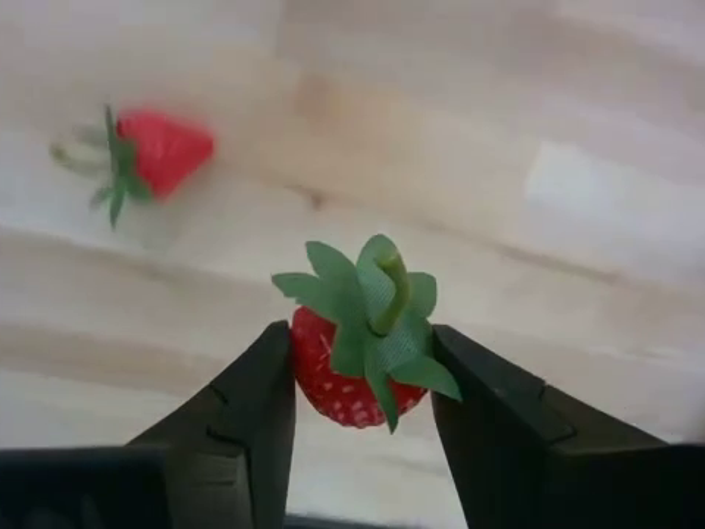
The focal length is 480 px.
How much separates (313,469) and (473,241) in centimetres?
15.2

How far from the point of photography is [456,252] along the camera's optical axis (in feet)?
0.707

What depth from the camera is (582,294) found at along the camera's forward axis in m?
0.232

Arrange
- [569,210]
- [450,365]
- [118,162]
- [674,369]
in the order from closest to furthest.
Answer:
[450,365] → [118,162] → [569,210] → [674,369]

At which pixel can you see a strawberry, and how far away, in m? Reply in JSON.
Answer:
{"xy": [353, 366], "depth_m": 0.090}

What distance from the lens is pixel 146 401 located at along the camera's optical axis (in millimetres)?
233

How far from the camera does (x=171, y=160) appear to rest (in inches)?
6.41

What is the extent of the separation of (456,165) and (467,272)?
0.165ft

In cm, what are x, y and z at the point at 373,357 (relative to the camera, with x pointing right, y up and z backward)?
(0.4, -1.7, -8.9)

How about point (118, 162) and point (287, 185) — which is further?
point (287, 185)

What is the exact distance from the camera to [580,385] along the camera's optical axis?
0.255 m

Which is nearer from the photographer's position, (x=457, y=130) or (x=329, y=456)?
(x=457, y=130)

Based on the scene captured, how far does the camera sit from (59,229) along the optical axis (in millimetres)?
193

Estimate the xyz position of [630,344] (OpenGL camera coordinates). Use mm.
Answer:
(140, -40, -247)

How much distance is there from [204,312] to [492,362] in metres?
0.159

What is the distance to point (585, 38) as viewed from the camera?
0.184m

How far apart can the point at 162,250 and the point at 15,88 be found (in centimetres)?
8.0

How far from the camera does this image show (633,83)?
192 mm
